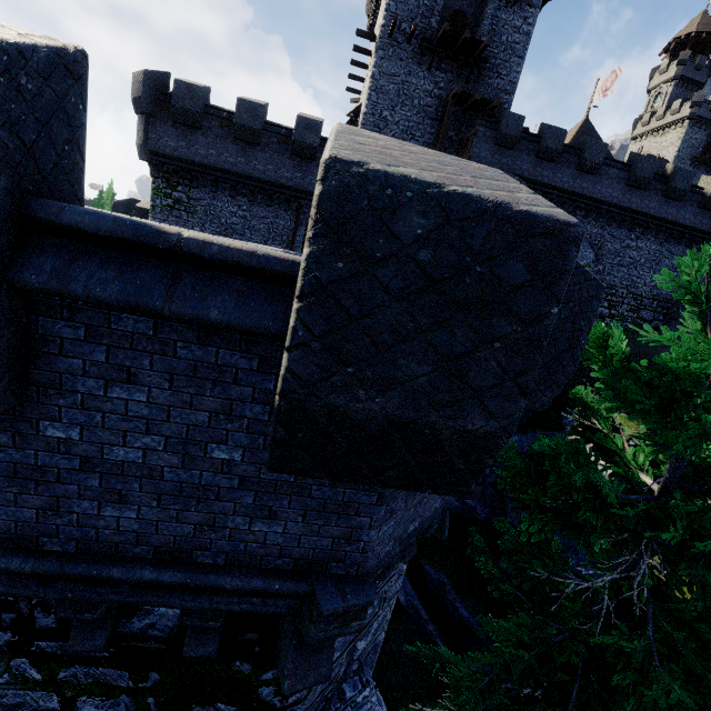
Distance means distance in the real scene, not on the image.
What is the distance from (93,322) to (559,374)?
16.5ft

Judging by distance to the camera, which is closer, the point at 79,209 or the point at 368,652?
the point at 79,209

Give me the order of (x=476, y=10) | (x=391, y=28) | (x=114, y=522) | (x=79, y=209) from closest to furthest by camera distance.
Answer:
(x=79, y=209), (x=114, y=522), (x=391, y=28), (x=476, y=10)

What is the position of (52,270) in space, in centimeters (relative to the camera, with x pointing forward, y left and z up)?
(206, 176, 49)

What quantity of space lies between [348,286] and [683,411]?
4736mm

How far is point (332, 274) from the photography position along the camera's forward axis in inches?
66.7

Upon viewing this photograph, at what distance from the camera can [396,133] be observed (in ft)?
78.5

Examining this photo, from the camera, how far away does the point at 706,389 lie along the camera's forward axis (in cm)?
491

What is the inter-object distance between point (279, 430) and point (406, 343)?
2.79 ft

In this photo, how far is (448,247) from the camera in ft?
5.63

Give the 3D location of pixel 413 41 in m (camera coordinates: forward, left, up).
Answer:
(22.62, -3.71, 19.97)

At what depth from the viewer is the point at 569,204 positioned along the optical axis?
970 inches

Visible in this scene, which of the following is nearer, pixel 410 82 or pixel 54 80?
pixel 54 80

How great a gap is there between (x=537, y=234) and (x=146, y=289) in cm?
220

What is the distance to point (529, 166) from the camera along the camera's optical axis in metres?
23.2

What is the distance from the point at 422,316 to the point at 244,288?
118 centimetres

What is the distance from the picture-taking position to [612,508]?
4.59 meters

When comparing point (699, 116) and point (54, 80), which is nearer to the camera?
point (54, 80)

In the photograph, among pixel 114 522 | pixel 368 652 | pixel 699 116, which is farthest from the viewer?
pixel 699 116

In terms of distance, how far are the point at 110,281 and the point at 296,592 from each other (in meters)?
2.68

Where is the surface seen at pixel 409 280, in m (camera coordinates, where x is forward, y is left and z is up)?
(1.74, -0.26, 0.37)

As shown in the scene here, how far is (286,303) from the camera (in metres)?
2.31

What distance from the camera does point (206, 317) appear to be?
7.16 ft
